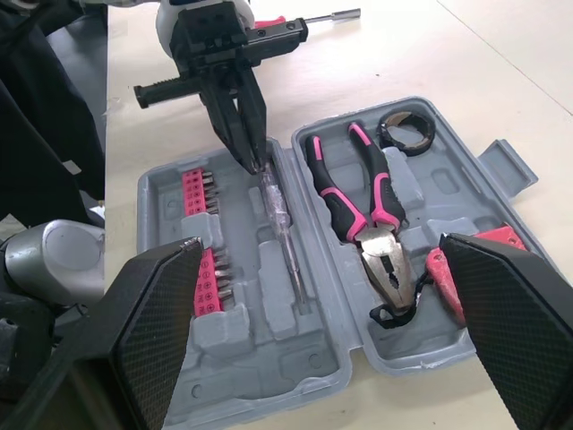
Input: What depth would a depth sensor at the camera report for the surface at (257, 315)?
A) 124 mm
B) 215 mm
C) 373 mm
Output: B)
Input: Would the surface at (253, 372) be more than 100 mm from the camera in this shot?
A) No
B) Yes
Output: B)
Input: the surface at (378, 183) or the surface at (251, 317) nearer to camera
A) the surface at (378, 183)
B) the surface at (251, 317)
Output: B)
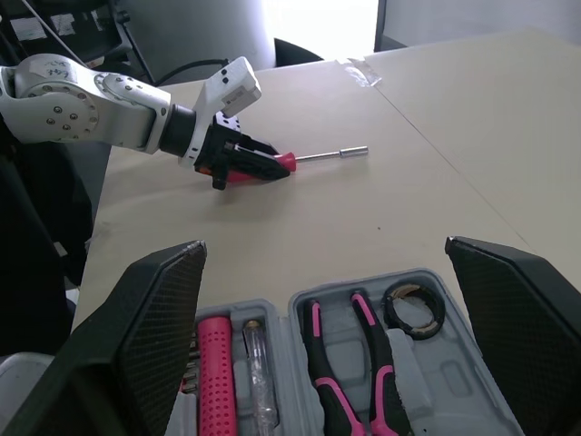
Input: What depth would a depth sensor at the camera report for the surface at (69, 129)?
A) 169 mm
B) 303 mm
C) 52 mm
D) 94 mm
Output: B)
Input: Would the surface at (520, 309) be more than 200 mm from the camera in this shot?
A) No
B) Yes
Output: A)
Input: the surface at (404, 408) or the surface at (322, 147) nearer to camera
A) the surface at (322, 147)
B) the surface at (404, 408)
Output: B)
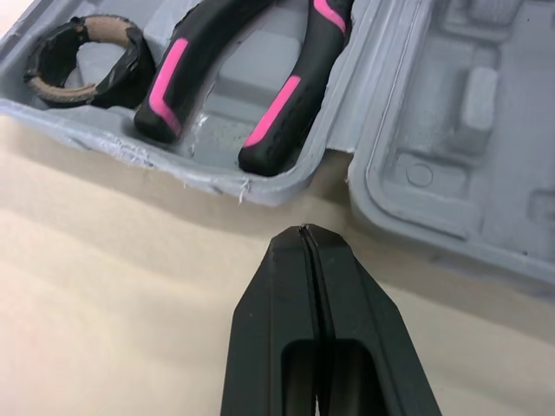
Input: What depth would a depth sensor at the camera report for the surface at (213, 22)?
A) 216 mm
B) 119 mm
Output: B)
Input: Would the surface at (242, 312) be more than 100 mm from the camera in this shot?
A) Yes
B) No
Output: B)
